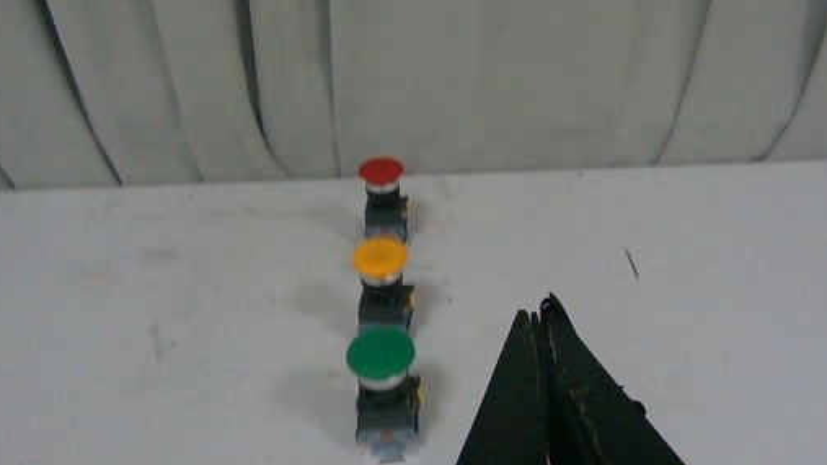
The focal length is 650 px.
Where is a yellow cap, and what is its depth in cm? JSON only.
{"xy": [380, 256], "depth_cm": 43.5}
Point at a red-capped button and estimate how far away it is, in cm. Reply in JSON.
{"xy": [384, 168], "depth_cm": 54.1}
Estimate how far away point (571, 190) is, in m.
0.649
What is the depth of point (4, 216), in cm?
62.6
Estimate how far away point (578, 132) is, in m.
0.650
